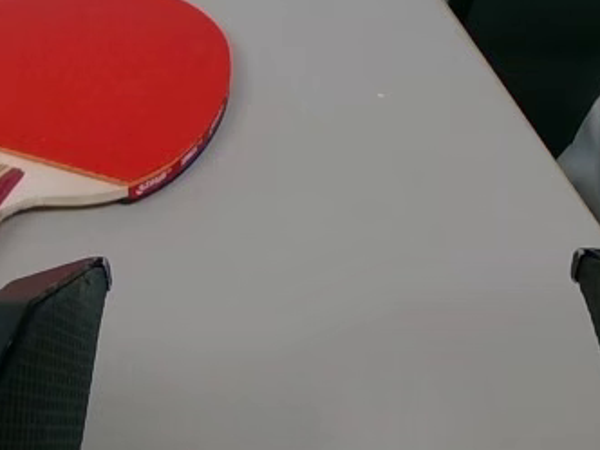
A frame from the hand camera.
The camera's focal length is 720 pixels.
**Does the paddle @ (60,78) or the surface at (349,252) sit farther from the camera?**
The paddle @ (60,78).

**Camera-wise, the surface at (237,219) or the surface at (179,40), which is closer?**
the surface at (237,219)

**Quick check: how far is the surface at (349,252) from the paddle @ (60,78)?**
Around 166 mm.

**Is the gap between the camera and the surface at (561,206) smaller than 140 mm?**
no

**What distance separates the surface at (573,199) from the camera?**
It's about 338 mm away.

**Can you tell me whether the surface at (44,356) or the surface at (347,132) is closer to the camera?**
The surface at (44,356), I think.

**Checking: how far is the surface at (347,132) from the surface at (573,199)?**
Roughly 110 mm in a straight line.

